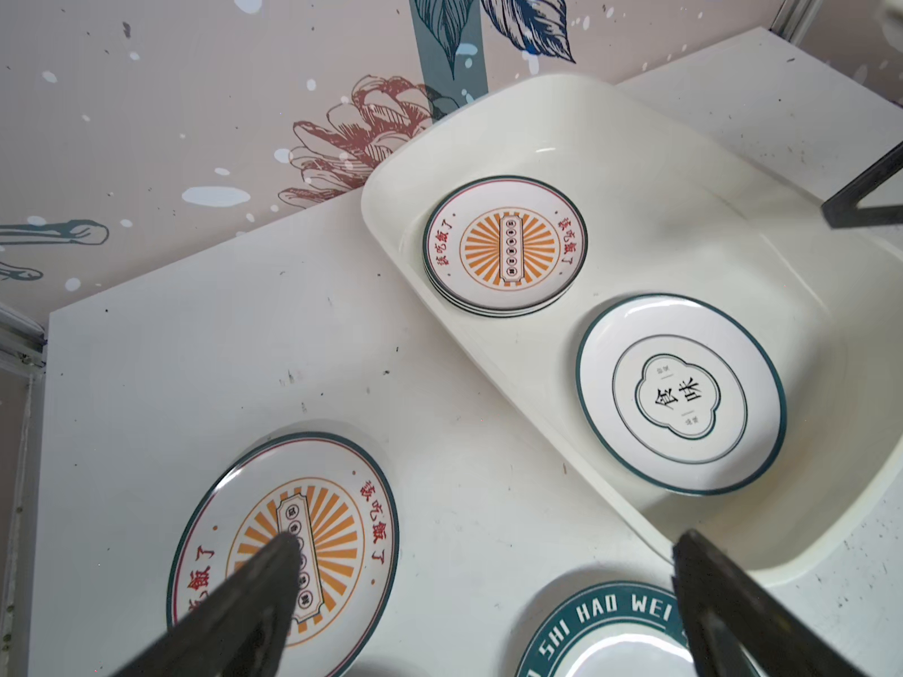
Input: which direction does the sunburst plate at (320,486) need to be dragged to reach the plastic bin at (797,245), right or left?
Output: right
Input: With a forward move of 0.08m, do the fingertips end up short of where they'd be level with the sunburst plate at (320,486)?
Output: yes
Input: With the plastic bin at (797,245) as the fixed target, is the sunburst plate at (320,486) moved down or up in the image?
Output: up
Input: Would the fingertips stop short of being level with the plastic bin at (797,245) if the gripper moved 0.2m the way it points?
Output: yes
